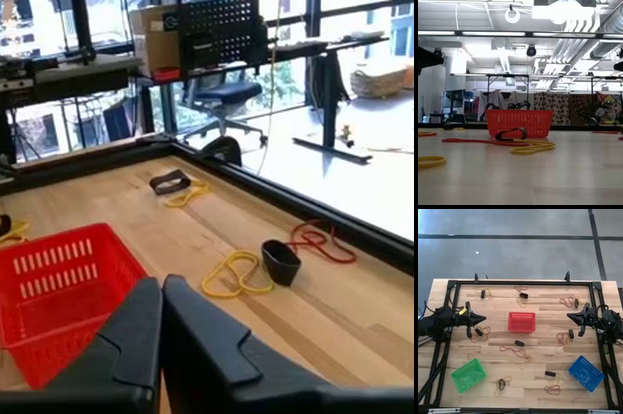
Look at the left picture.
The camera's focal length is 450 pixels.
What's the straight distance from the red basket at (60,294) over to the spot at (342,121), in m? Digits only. 4.156
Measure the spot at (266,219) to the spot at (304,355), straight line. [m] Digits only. 0.231
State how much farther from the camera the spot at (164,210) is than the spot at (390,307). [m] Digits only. 0.208
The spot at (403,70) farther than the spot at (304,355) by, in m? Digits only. 4.564
